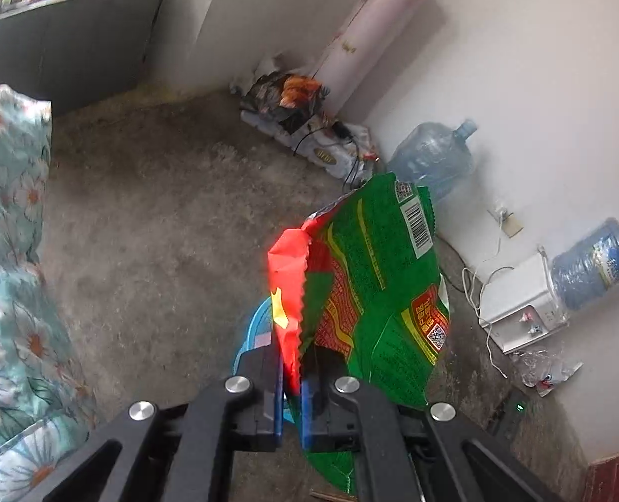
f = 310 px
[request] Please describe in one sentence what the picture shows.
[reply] A black two-jawed gripper holds a green and red plastic packet above a bare grey floor, with floral fabric to the left and large water bottles near a white wall to the right.
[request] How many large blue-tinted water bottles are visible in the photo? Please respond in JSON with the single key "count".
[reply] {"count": 2}
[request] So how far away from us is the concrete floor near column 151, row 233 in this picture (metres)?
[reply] 0.674 meters
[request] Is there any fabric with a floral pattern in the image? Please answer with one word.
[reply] Yes
